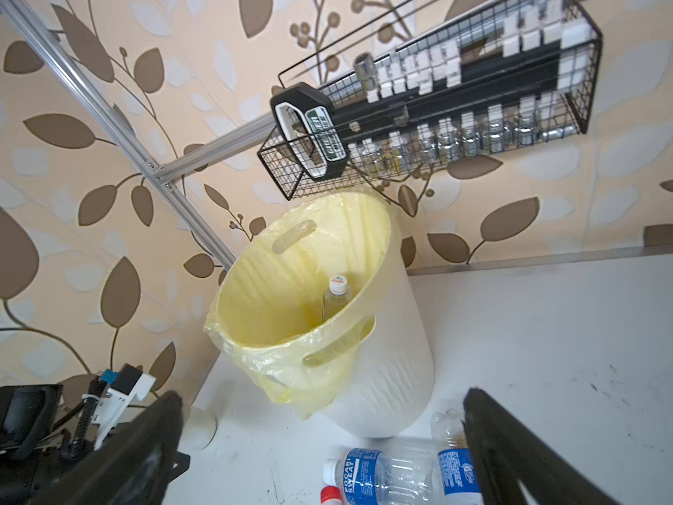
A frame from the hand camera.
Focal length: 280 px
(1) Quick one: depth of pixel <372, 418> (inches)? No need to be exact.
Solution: 16 in.
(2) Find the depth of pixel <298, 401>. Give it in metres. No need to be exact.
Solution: 0.32 m.
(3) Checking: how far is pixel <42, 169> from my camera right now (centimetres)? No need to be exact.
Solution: 54 cm.
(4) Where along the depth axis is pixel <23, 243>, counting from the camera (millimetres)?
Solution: 508 mm.
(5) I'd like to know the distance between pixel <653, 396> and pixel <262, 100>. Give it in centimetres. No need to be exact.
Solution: 70 cm.
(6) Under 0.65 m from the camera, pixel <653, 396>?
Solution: Yes.
